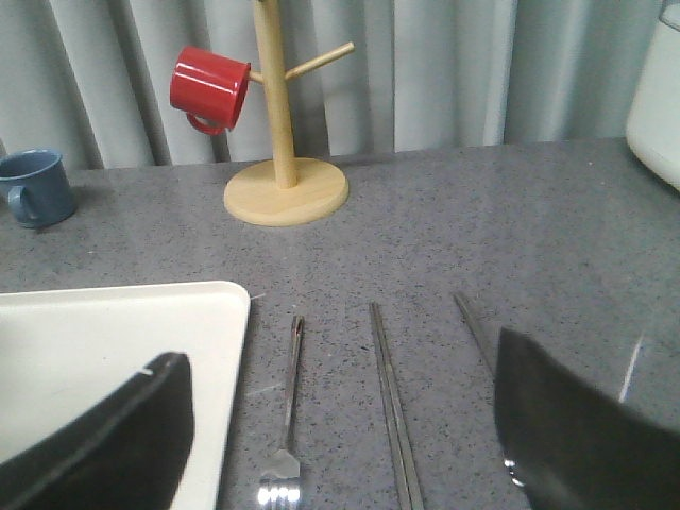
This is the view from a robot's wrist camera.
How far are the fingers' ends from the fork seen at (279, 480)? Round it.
About 10 inches.
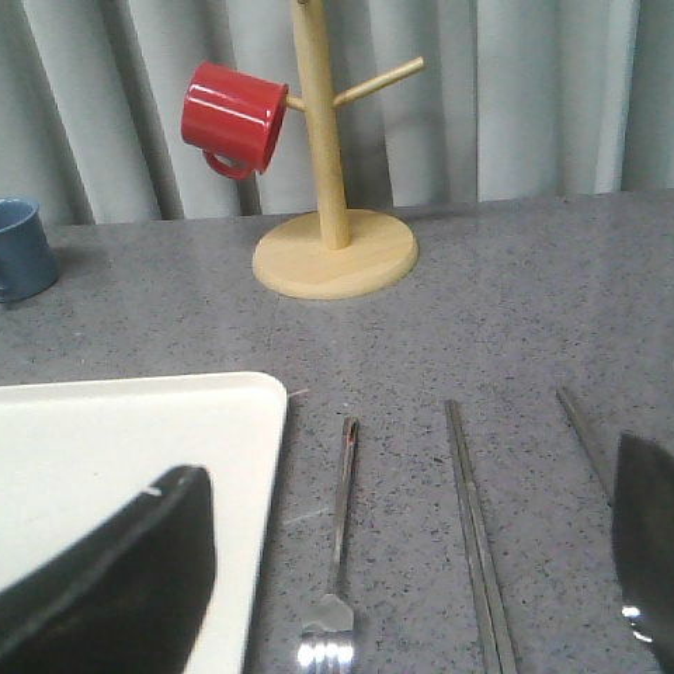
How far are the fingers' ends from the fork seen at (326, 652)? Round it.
About 10 inches.
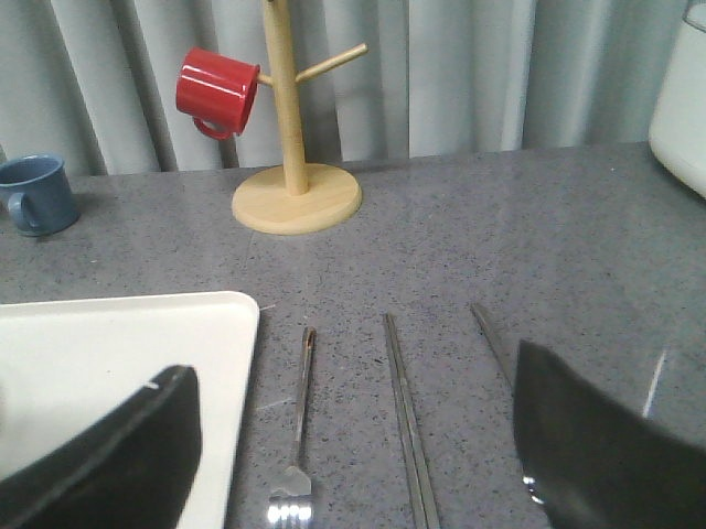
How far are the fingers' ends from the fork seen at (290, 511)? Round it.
About 9 inches.
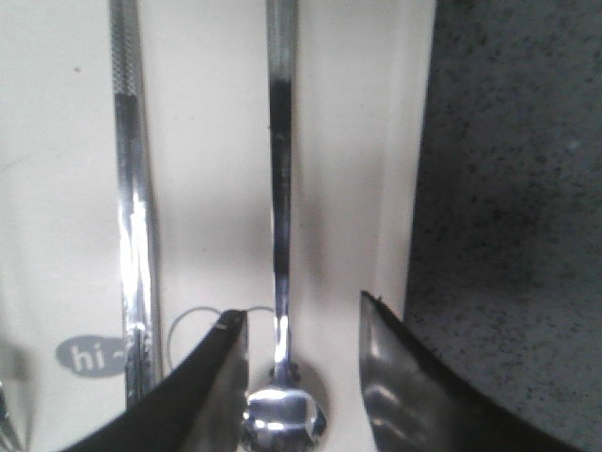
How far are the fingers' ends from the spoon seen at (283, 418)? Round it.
About 3 inches.
